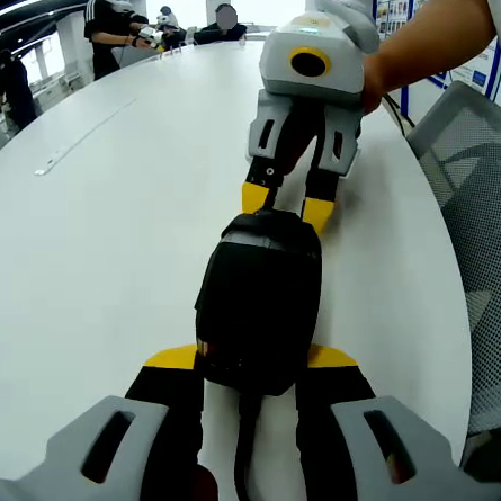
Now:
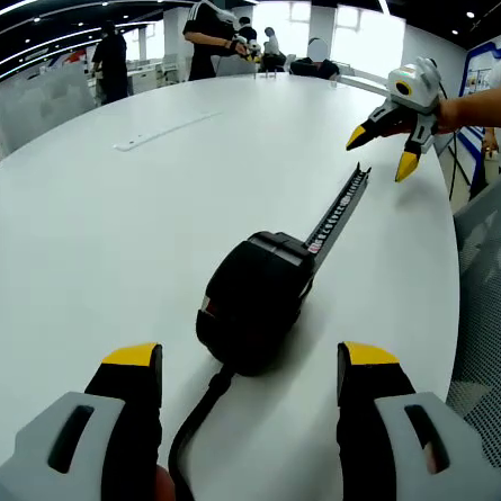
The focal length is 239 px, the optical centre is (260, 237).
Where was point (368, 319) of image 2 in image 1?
[368, 272]
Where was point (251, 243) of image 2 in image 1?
[235, 243]
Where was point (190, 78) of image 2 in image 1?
[95, 78]
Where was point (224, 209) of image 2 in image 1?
[169, 201]
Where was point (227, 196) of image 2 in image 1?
[168, 185]
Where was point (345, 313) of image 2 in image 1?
[343, 274]
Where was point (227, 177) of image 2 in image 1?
[161, 164]
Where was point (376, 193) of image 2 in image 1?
hidden
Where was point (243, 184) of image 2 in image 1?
[180, 166]
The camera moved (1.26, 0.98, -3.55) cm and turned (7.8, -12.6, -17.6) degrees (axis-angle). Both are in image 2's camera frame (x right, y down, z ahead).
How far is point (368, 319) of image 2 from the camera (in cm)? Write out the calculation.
Match in image 1: (368, 272)
Lens distortion: too large to triangulate
Depth by eye ≈ 18.4 cm
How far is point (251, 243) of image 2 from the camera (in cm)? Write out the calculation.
Match in image 1: (235, 243)
Lens distortion: small
Without the rotation = (235, 243) rotated by (-7.8, 12.6, 17.6) degrees = (281, 276)
Disparity in y = 276 - 243 = 33 px
Pixels from centre = 276 - 237 = 39 px
Depth = (focal length · move down - pixels from centre · move ahead) / disparity = (239 · 0.98 - 39 · (-3.55)) / 33 = (234.22 - (-138.45)) / 33 = 372.67 / 33 = 11.3 cm
